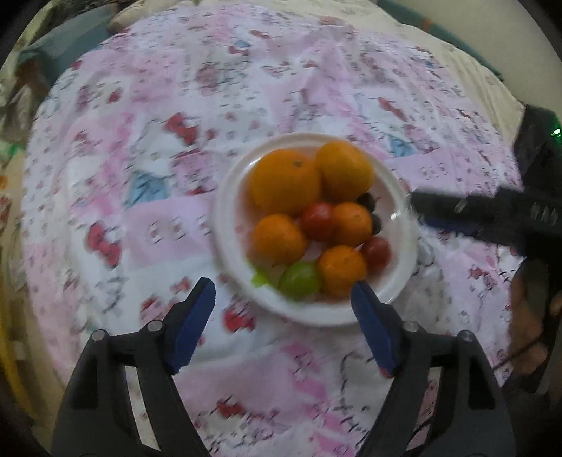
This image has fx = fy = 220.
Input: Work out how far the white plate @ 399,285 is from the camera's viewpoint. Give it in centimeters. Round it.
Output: 17 cm
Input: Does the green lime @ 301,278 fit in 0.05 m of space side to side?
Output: yes
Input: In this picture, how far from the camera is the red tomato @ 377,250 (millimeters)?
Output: 179 mm
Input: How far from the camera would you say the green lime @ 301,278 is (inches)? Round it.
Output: 6 in
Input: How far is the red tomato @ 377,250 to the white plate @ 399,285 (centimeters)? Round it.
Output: 4 cm
